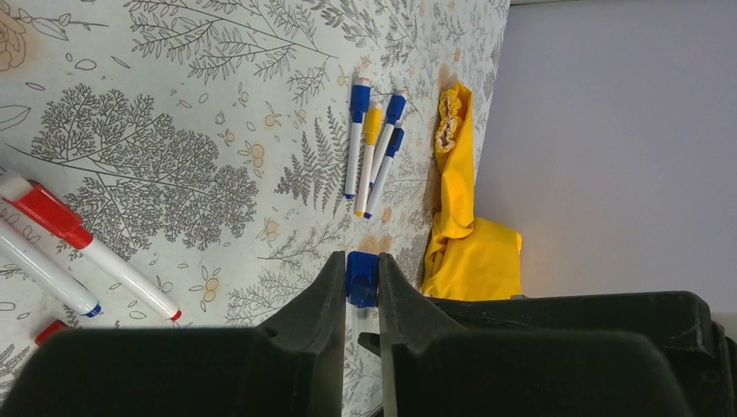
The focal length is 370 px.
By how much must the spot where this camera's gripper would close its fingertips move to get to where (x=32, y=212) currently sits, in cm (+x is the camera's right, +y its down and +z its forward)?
(-13.6, -1.9, 0.2)

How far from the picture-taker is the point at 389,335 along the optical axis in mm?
73

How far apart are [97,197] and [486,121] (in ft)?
2.153

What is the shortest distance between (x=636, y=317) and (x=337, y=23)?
286 mm

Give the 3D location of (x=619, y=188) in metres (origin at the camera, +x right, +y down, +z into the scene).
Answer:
(0.437, -0.042, 0.650)

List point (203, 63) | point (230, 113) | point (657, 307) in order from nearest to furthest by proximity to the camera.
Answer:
point (657, 307) < point (203, 63) < point (230, 113)

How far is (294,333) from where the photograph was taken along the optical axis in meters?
0.072

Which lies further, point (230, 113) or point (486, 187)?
point (486, 187)

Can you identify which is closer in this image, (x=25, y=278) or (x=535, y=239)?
(x=25, y=278)

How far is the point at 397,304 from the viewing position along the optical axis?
0.091m

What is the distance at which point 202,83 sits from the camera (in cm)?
21.6

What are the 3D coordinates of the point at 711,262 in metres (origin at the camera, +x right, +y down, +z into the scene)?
(0.540, 0.080, 0.585)

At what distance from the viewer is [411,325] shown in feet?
0.254

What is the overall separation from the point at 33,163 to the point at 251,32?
141 millimetres

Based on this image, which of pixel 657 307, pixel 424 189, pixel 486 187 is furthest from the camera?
pixel 486 187

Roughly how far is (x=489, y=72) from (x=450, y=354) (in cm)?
71.8

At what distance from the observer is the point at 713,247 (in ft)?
1.914

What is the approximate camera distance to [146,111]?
0.193 m

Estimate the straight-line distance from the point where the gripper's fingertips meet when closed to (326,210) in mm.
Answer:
196

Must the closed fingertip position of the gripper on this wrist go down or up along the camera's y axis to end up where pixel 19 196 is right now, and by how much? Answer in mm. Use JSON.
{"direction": "up", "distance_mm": 25}

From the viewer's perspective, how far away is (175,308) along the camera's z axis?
22.0cm

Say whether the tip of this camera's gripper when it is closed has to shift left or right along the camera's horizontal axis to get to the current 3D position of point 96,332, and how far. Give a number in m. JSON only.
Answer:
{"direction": "left", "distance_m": 0.023}

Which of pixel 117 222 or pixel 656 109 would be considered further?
pixel 656 109

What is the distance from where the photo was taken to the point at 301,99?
0.287m

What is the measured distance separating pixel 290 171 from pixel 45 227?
16.0 centimetres

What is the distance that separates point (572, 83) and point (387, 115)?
484 millimetres

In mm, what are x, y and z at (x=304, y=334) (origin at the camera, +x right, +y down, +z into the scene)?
(-12, 23, 71)
